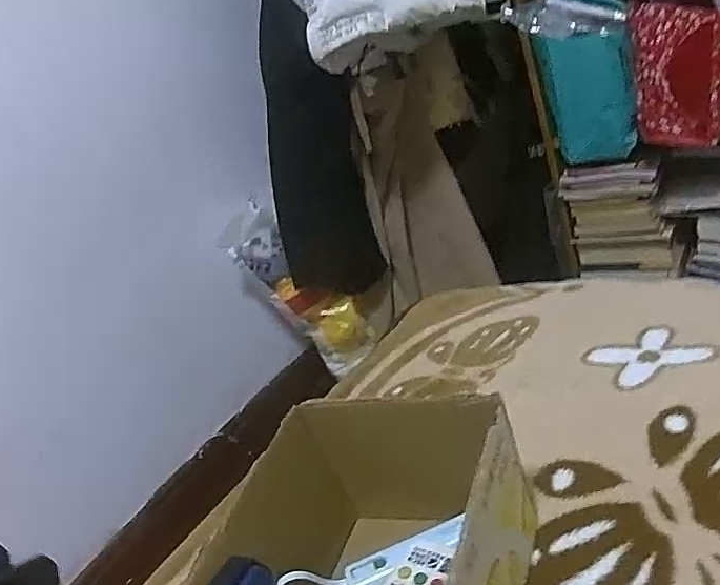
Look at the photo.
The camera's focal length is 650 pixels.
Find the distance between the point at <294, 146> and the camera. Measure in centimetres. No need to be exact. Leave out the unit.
122
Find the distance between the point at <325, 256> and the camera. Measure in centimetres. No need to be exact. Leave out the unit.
128
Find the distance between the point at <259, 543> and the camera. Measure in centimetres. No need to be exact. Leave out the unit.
36
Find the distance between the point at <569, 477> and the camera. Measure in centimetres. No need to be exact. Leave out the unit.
41
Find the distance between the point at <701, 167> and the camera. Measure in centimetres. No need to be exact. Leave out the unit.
111
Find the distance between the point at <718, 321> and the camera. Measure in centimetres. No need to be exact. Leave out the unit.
51
